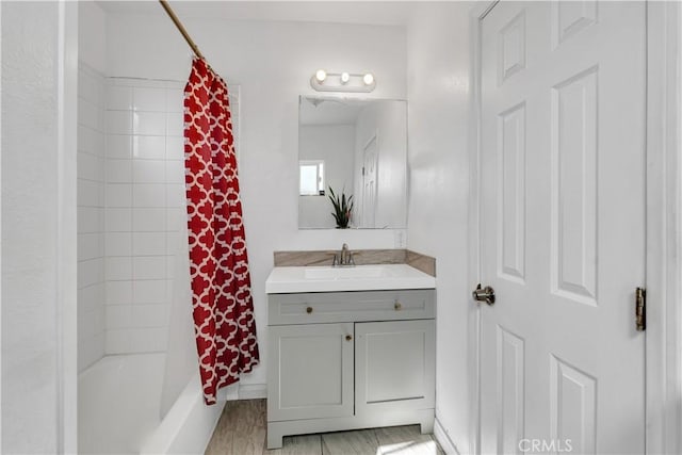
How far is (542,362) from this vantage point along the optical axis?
3.45 ft

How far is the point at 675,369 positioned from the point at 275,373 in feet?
5.12

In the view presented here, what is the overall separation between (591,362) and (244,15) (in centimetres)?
256

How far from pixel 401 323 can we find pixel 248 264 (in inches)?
42.4

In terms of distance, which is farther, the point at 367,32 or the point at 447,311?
the point at 367,32

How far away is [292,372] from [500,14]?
1844 mm

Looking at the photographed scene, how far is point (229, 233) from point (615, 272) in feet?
5.83

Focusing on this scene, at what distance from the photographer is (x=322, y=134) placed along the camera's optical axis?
2.34 metres

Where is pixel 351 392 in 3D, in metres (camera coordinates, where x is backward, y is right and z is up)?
(-1.81, 0.05, -0.88)

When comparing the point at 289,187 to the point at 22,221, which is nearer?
the point at 22,221

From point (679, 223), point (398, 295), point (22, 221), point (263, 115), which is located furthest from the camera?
point (263, 115)

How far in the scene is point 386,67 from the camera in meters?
2.40

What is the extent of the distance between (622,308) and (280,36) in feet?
7.85

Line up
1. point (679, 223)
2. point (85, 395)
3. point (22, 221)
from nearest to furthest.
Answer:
point (22, 221) → point (679, 223) → point (85, 395)

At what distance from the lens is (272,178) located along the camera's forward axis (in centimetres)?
232

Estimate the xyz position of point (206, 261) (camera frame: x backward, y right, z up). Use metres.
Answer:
(-1.69, -0.67, -0.17)

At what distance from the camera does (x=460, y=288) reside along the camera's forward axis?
156 cm

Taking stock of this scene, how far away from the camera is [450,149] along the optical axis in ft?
5.46

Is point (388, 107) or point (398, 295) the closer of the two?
point (398, 295)

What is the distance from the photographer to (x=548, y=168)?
1.02m

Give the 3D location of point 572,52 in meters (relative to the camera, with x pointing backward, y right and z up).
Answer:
(-0.92, 0.63, 0.48)

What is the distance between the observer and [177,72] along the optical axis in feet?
7.16

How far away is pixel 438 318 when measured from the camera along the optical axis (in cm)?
184
